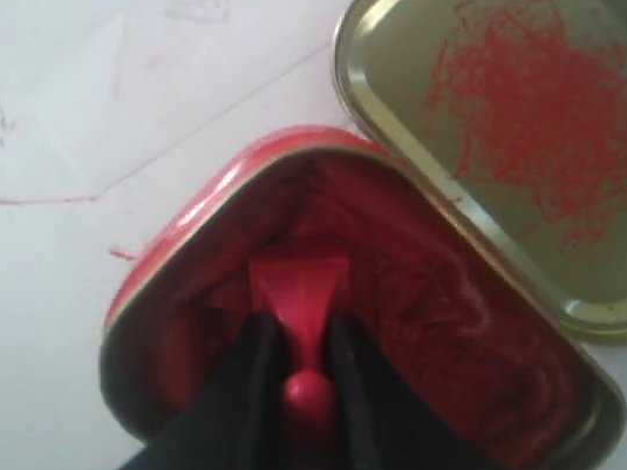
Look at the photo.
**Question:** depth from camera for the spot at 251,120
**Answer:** 7.2 in

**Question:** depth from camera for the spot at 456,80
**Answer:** 7.0 in

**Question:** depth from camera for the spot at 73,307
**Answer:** 7.5 in

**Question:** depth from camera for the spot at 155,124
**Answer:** 7.2 in

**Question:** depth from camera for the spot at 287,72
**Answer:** 7.1 in

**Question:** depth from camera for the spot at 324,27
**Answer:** 7.1 in

